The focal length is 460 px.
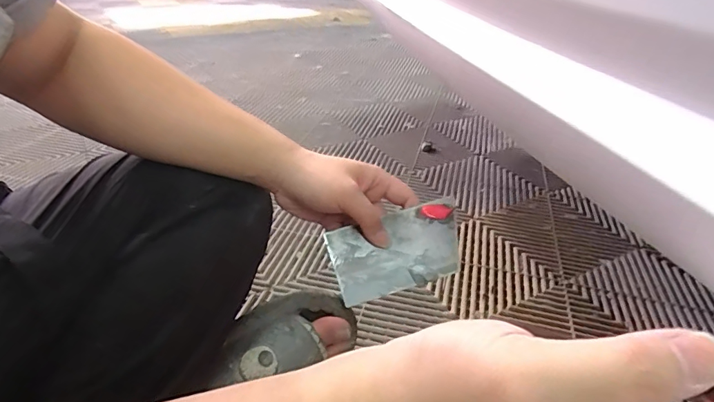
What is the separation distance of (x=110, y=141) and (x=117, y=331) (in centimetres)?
17.3

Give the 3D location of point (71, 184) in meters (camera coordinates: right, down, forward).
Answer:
(-0.268, -0.015, 0.433)

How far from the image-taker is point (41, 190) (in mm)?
445

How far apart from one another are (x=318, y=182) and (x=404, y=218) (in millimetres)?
98

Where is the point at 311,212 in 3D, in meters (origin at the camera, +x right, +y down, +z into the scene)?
(-0.045, 0.011, 0.456)

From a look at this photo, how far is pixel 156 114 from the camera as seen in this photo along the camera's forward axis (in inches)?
16.52

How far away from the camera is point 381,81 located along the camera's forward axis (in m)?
1.62

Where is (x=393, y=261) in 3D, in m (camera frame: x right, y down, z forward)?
(0.036, 0.058, 0.444)

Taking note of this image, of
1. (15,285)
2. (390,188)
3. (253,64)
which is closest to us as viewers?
(15,285)

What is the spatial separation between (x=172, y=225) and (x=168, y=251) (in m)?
0.02

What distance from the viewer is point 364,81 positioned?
1.62 m

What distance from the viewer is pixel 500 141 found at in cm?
119.2

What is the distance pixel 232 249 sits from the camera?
0.45 metres

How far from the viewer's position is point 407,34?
54.3 cm

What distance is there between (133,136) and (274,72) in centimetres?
129.2

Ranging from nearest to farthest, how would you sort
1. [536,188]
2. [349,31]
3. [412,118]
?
[536,188], [412,118], [349,31]

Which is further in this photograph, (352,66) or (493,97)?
(352,66)

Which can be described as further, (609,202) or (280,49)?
(280,49)

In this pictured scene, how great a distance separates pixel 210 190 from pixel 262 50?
1540mm

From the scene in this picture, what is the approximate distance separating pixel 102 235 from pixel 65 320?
0.07 m

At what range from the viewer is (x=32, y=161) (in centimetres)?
97.6

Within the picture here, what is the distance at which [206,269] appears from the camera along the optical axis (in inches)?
17.20

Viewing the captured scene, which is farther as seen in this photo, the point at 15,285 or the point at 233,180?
the point at 233,180
